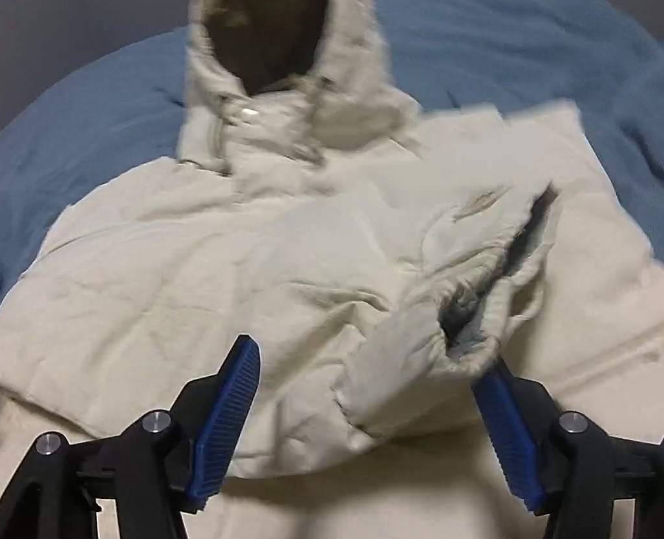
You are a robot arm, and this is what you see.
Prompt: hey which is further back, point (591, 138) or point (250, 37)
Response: Comparing point (250, 37) and point (591, 138), the more distant object is point (250, 37).

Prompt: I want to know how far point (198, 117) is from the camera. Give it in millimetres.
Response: The estimated depth of point (198, 117) from the camera is 416 mm.

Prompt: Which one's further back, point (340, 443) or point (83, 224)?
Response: Between point (83, 224) and point (340, 443), the one that lies farther from the camera is point (83, 224).

